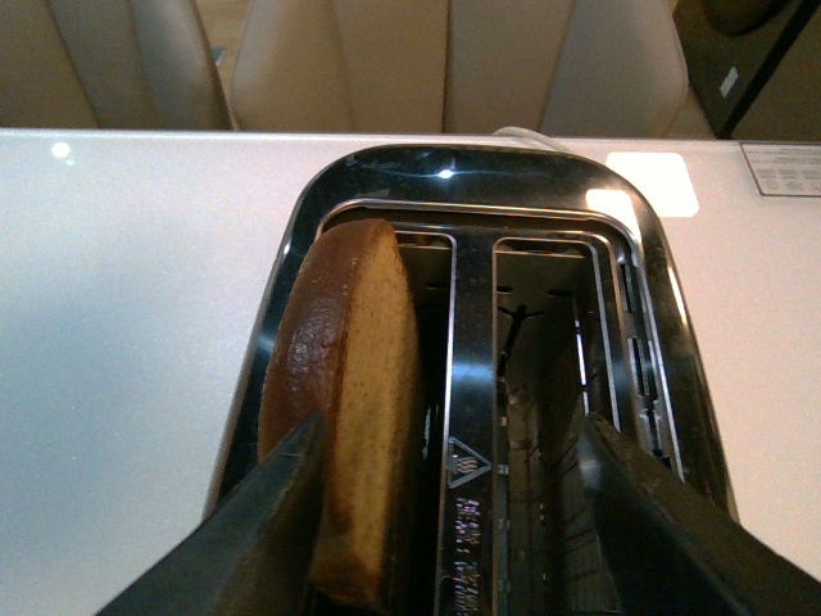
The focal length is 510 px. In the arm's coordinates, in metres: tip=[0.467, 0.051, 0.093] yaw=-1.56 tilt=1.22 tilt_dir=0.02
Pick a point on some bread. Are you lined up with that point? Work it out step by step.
Bread: pixel (353, 386)
Where the gripper would land, going straight down: (439, 515)
Gap right in the picture: about -0.023 m
Gap up in the picture: about 0.020 m
Picture right, in the arm's axes = (cos(yaw), sin(yaw)) = (cos(-1.56), sin(-1.56)) = (0.011, -1.000)
Picture up, in the arm's axes = (-sin(yaw), cos(yaw)) = (1.000, 0.011)
Move = gap right * picture right + gap up * picture up = -0.023 * (0.011, -1.000) + 0.020 * (1.000, 0.011) = (0.020, 0.023) m
Target = tip + move = (0.467, 0.051) + (0.020, 0.023) = (0.487, 0.074) m
Distance to move = sqrt(0.020^2 + 0.023^2) = 0.030 m
Lined up (within 0.02 m)? 0.030 >= 0.02, so no
